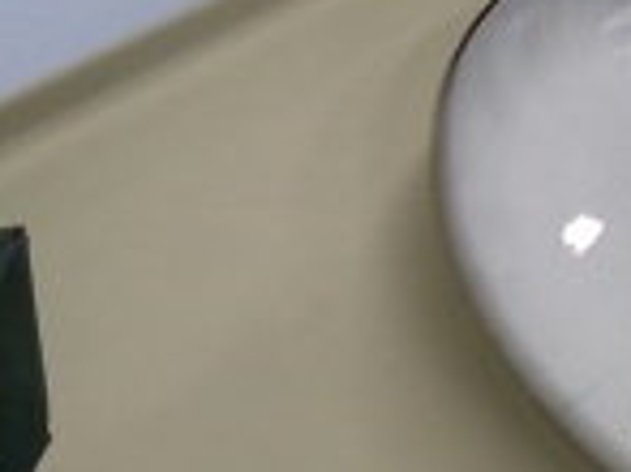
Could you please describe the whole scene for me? A pale grey, glossy dish with a dark rim is partly in view on the right, over a plain beige surface. A dark piece, probably part of the gripper, shows at the left edge, and there is a bluish-grey area in the top left corner. The picture is rather blurry.
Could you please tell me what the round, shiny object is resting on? A beige surface
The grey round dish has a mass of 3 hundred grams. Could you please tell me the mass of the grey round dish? 3 hundred grams
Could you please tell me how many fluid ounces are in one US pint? There are 16 US fluid ounces in one US pint.
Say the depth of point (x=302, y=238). 22.3 cm.
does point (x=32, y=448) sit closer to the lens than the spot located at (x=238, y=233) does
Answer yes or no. Yes.
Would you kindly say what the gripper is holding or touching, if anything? The gripper doesn't appear to be holding or touching anything.
